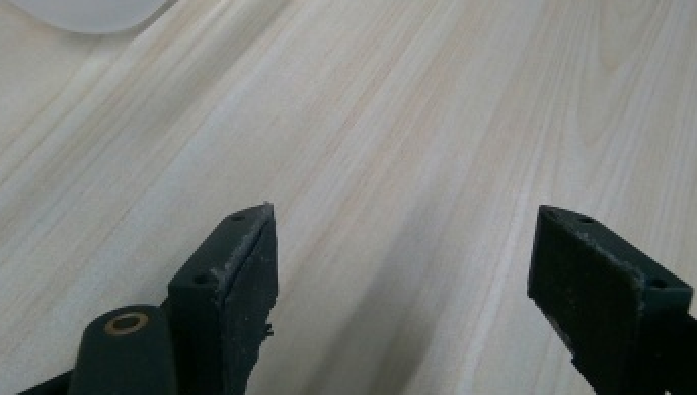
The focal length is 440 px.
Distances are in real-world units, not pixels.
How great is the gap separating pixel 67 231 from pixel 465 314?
4.59 inches

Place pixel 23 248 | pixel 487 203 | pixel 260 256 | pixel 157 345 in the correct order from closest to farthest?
1. pixel 157 345
2. pixel 260 256
3. pixel 23 248
4. pixel 487 203

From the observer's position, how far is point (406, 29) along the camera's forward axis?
17.2cm

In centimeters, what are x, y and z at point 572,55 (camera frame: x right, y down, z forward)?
(9.6, -6.1, 18.6)

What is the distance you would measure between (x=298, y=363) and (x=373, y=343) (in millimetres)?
22

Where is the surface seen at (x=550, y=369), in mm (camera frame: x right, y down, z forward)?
(63, 54, 133)

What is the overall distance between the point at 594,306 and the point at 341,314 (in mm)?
71

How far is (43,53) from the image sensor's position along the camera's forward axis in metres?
0.139

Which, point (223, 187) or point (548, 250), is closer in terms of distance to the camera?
point (548, 250)

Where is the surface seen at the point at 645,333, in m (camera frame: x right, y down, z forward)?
(0.046, 0.021, 0.065)

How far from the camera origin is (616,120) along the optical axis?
0.177m

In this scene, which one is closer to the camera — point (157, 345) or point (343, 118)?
point (157, 345)

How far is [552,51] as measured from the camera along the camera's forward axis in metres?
0.184

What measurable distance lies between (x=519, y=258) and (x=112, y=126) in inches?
5.33

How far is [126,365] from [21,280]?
0.080m

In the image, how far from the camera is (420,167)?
0.151m

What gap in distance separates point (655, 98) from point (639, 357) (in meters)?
0.165

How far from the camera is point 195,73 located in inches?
5.79

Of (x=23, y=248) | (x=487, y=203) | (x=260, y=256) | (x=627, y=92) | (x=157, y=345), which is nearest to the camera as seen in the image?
(x=157, y=345)

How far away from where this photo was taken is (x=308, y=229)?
0.444 ft

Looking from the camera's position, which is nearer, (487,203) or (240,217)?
(240,217)

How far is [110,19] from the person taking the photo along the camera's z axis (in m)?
0.143

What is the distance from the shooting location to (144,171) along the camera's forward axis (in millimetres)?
132
